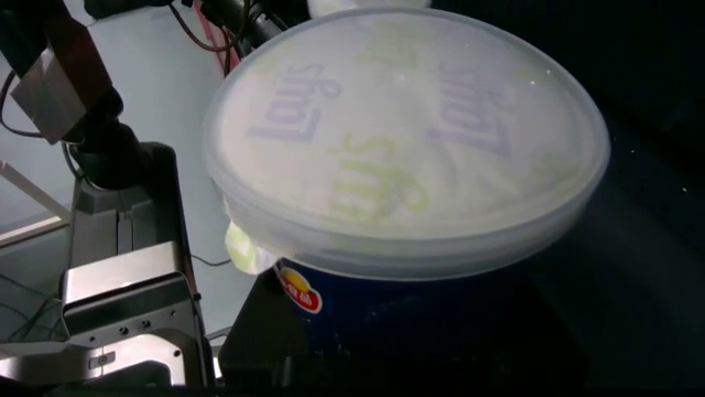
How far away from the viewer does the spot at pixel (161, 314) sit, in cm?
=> 47.1 cm
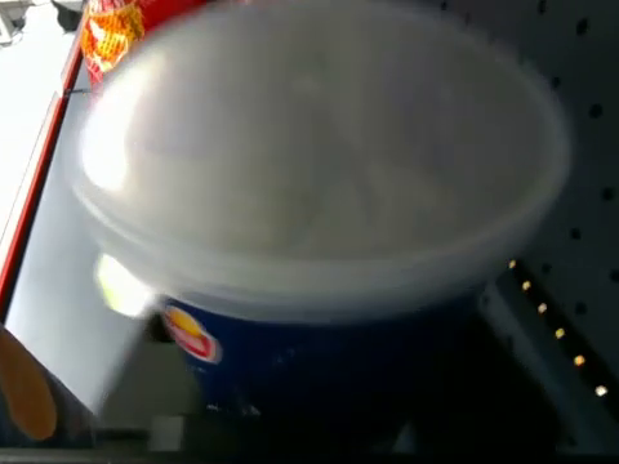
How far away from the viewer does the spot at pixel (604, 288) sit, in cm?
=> 20.6 cm
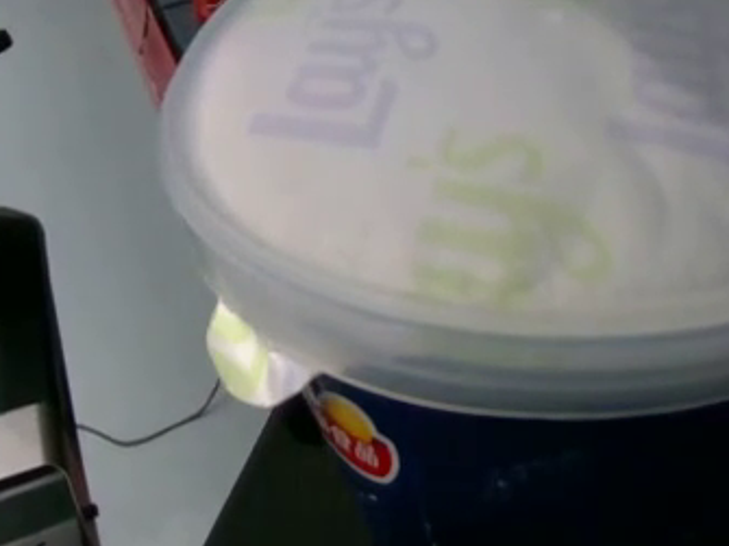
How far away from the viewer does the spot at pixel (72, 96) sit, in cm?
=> 203.8 cm
